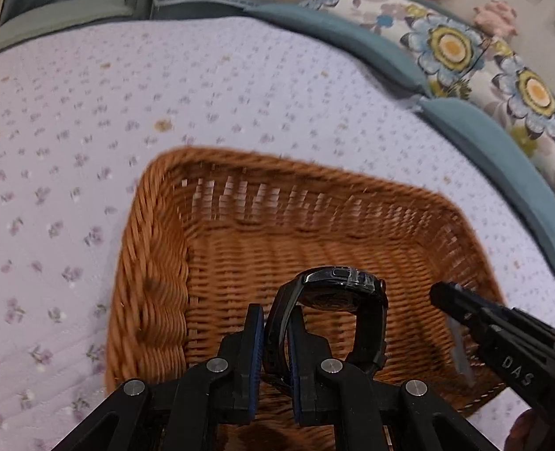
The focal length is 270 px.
The estimated depth of the empty brown wicker basket at 151,275 from the camera is 12 centimeters.
The estimated depth of the black watch at 340,293 from the camera is 13 centimeters.
The estimated depth of point 240,79 from the camera is 39 centimeters.
The estimated depth of point 91,247 from the camera is 16 centimeters.
